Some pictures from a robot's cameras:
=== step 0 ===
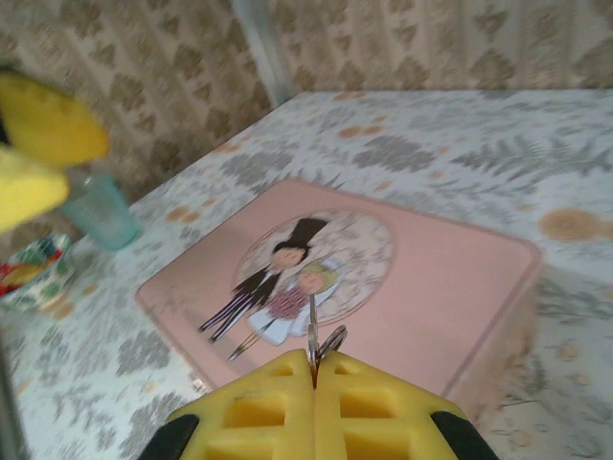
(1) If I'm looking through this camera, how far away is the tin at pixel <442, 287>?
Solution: 8.2 in
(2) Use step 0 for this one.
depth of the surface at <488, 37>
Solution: 21.2 in
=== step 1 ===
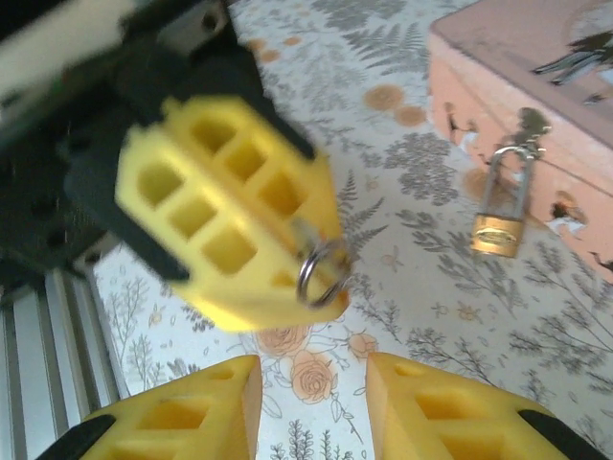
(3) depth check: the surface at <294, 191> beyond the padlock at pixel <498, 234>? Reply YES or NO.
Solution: NO
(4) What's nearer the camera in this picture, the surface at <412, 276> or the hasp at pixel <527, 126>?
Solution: the hasp at pixel <527, 126>
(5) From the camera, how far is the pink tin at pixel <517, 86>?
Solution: 9.0 in
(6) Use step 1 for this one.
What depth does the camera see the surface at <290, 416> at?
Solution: 9.0 in
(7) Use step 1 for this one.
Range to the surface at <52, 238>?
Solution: 4.4 in
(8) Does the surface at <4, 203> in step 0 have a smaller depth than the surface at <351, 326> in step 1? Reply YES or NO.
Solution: YES
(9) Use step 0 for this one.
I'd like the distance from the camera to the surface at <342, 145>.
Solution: 23.1 in
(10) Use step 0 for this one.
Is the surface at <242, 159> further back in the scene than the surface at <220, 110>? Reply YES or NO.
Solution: NO
